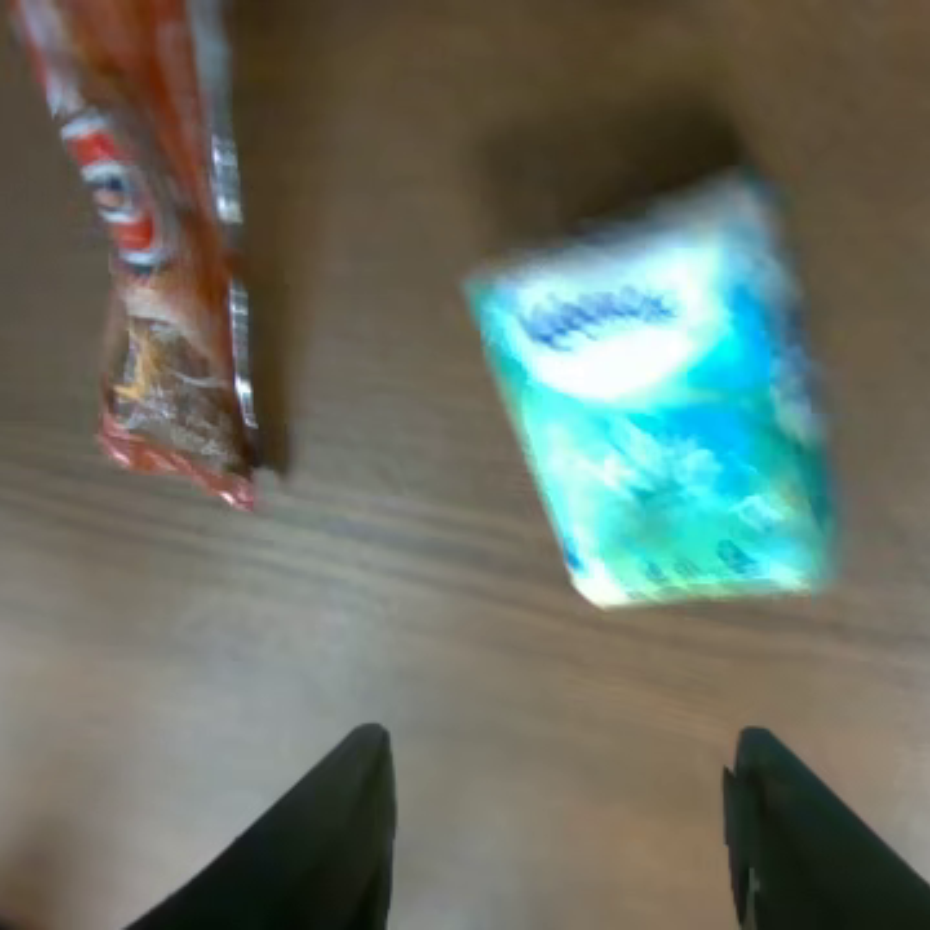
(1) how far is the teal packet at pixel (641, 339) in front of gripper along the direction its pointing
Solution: 72 mm in the pointing direction.
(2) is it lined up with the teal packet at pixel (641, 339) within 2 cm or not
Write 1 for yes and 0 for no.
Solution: 0
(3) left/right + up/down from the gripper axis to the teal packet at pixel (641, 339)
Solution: Shift 15 mm right and 29 mm up.
